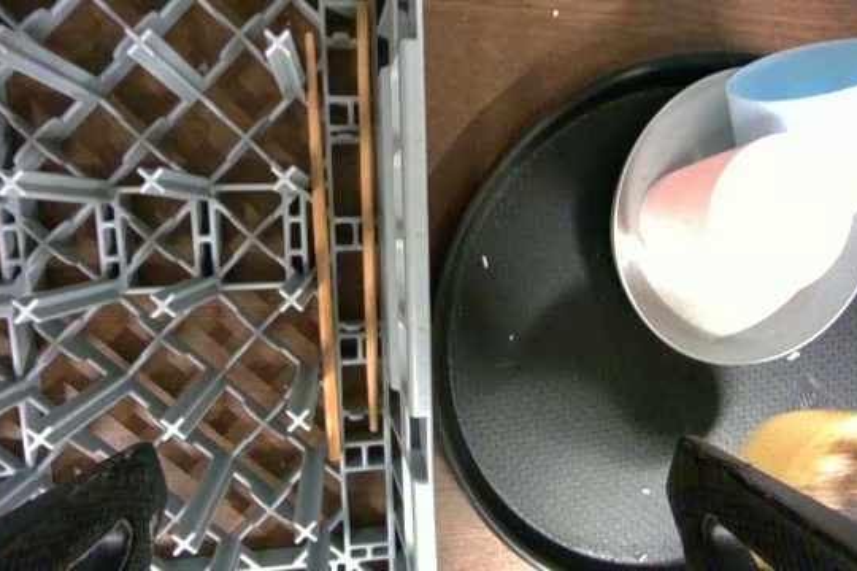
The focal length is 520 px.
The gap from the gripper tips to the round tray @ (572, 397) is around 270 millimeters.
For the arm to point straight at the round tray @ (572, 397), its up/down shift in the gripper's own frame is 145 millimeters down.
